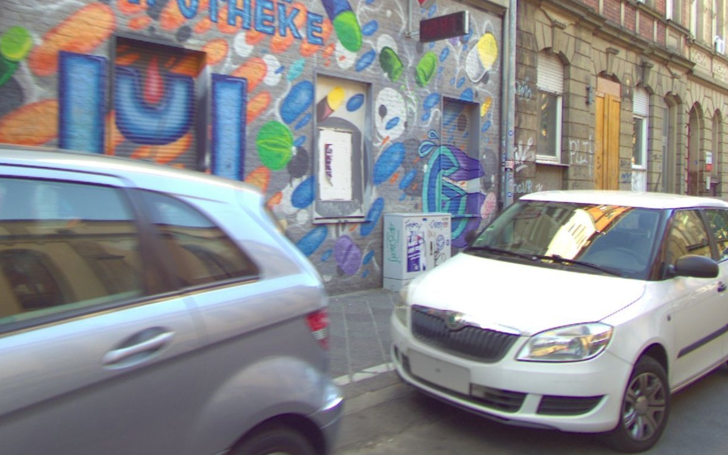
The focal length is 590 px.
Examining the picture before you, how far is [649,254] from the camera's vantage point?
4292mm

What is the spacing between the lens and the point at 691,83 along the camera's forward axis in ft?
57.3

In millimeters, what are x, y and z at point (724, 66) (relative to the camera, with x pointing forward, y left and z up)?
(19794, -10913, 4808)

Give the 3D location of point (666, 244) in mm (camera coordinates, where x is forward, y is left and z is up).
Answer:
(4267, -1959, -97)

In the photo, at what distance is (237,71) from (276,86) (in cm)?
57

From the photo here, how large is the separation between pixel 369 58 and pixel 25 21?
4.32 metres

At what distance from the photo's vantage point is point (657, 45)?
1507 cm

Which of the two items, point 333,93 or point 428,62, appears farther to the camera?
point 428,62

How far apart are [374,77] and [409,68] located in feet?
2.50

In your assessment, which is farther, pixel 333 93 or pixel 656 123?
pixel 656 123

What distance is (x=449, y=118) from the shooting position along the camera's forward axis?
9427mm

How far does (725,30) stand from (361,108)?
56.9 feet

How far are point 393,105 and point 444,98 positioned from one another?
1.17 metres

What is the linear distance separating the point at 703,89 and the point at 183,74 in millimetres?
17143

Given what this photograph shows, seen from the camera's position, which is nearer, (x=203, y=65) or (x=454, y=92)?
(x=203, y=65)

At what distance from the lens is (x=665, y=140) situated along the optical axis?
1616 centimetres

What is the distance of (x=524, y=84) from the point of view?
414 inches

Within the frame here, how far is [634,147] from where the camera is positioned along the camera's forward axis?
1459cm

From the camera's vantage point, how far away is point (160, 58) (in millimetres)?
5614

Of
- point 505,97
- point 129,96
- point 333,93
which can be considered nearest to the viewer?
point 129,96

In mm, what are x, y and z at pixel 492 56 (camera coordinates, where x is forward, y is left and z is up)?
(9926, -2061, 2690)

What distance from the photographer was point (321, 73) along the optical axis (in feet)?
23.6

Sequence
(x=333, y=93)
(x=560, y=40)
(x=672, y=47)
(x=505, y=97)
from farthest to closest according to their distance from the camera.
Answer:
(x=672, y=47)
(x=560, y=40)
(x=505, y=97)
(x=333, y=93)
